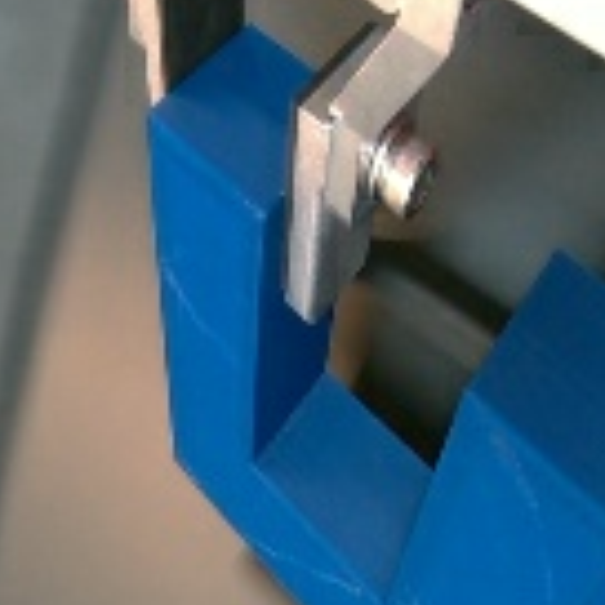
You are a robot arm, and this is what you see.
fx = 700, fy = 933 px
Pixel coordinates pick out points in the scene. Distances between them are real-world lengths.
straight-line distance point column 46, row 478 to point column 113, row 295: 76mm
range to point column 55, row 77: 277mm
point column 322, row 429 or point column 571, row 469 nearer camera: point column 571, row 469
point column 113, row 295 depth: 281mm
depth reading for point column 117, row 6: 275mm
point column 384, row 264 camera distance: 229mm
